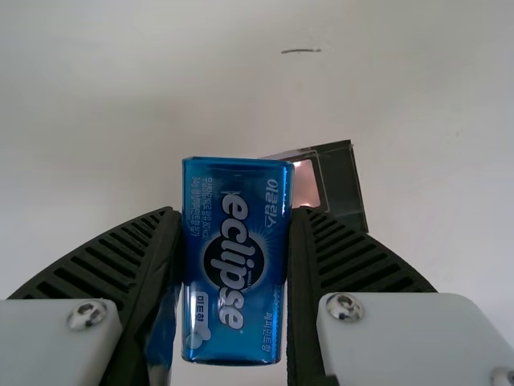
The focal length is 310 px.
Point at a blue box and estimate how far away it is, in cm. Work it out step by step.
Pixel: (236, 211)
Edge pixels: (235, 364), (238, 159)
Span in the image = sqrt((238 - 235)**2 + (364 - 159)**2) = 205 px
Actual span ~ 7.4 cm
Depth = focal length * actual span / span in the image = 310 * 7.4 / 205 = 11.2 cm
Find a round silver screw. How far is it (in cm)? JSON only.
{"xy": [345, 307], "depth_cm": 6.6}
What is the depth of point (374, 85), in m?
0.183
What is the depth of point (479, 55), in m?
0.185
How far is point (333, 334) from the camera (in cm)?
6.0
